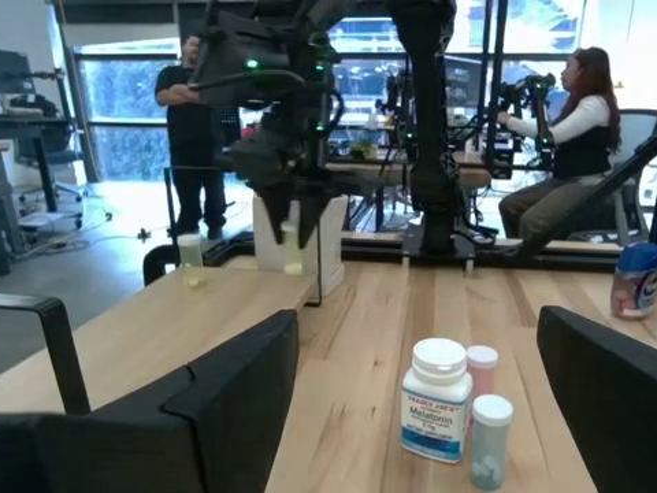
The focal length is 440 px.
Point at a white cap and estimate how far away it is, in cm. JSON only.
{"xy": [493, 410], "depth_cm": 29.6}
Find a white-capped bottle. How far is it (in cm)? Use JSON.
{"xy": [435, 385], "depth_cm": 31.5}
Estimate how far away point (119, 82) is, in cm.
439.3
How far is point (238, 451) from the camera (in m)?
0.072
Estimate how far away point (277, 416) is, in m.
0.089
